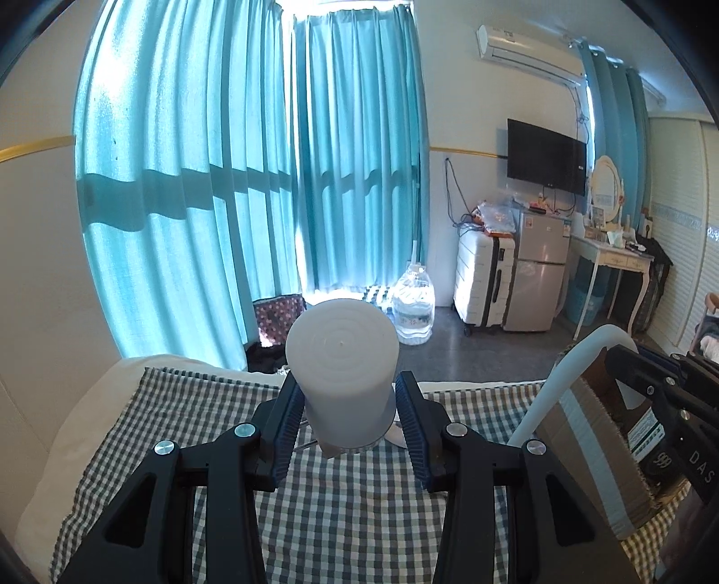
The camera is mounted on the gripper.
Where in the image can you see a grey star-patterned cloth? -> I can't find the grey star-patterned cloth in this picture.
Estimate the distance from the camera to point x=473, y=283. -> Around 152cm.
Distance of point x=450, y=360 from camera < 220cm? -> Yes.
Determine whether the soft grey-and-white checked cloth near x=360, y=508 is located at a distance greater than 42cm from the camera. -> No.
